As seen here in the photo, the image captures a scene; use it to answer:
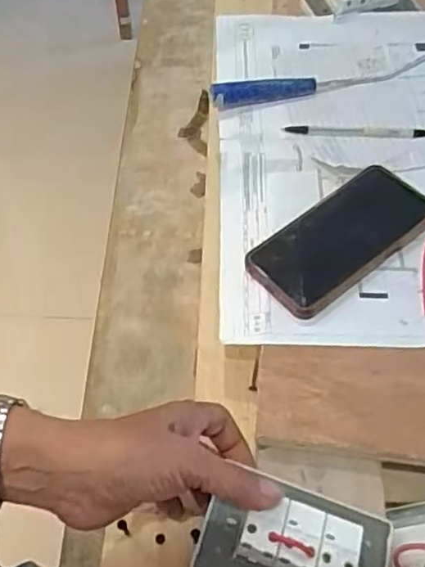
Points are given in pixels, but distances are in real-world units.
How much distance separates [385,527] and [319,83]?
17.55 inches

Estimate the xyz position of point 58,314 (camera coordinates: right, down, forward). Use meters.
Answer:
(-0.407, 0.082, 1.675)

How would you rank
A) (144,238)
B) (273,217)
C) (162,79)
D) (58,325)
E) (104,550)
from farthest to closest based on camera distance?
(58,325) > (162,79) > (144,238) > (273,217) > (104,550)

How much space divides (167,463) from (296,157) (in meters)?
0.353

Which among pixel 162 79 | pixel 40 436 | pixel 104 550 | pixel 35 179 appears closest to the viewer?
pixel 40 436

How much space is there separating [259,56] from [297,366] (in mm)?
397

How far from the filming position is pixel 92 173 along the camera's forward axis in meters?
2.155

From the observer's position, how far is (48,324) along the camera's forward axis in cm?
165.9

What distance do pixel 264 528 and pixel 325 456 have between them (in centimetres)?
8.8

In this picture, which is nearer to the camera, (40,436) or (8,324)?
(40,436)

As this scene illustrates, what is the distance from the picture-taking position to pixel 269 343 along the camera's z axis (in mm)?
522

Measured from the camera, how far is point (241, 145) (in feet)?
2.100

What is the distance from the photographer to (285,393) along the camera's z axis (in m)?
0.496

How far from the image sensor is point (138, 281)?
64.0 centimetres

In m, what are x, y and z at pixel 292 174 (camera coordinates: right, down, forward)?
(0.077, -0.105, 0.620)

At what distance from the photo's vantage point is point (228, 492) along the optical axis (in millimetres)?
401

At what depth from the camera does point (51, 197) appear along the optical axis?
2.064 meters

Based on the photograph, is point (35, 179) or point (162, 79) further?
point (35, 179)

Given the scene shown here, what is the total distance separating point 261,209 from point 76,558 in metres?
0.332

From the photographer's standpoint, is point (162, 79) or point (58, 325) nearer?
point (162, 79)

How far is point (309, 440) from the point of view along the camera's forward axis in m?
0.479

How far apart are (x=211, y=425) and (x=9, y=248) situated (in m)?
1.561

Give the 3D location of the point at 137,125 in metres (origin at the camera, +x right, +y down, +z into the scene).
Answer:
(-0.093, -0.195, 0.777)
